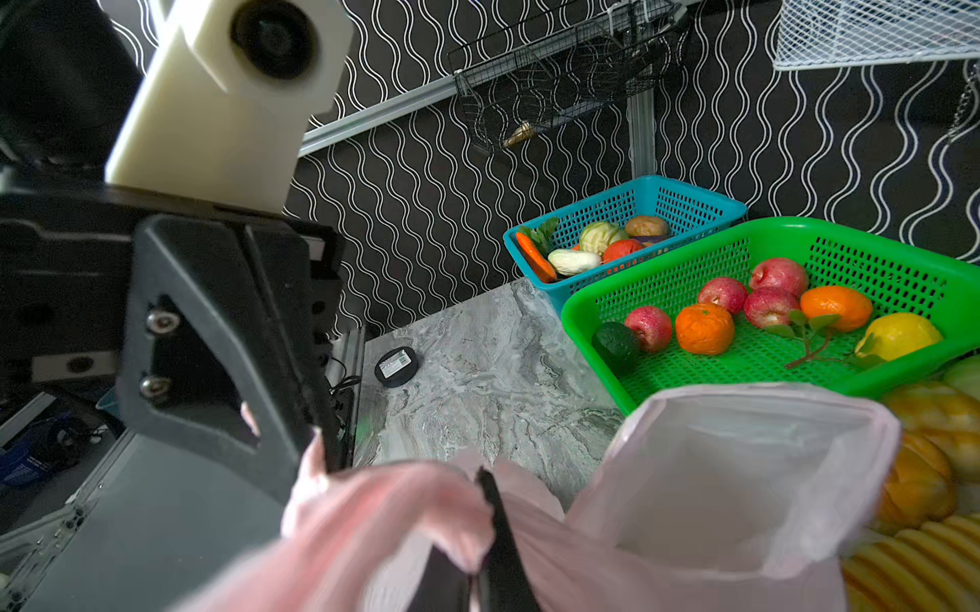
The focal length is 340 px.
For the red toy fruit at pixel (648, 320) to come early in a sideways sweep across the picture, which side should the sweep start on, left or right?
right
If this photo were rotated 90 degrees counterclockwise, would the green fruit basket at pixel (658, 285) end up nearer the top or bottom?
top
The green fruit basket at pixel (658, 285) lands on which side, left or right, if the image is flipped side-to-side?
left
